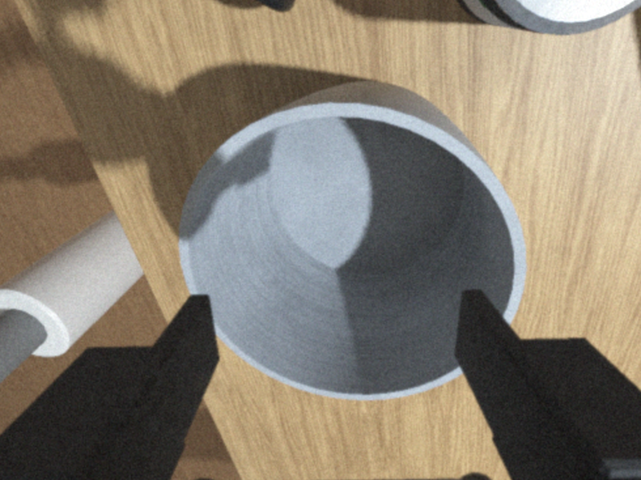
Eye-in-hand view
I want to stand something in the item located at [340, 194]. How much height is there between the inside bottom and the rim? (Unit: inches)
5
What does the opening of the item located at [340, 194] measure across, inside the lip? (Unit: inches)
6
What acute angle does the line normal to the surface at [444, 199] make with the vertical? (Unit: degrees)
0
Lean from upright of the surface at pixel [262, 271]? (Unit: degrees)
4
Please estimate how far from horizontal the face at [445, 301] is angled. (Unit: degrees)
86
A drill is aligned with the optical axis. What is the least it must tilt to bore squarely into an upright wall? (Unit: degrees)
60
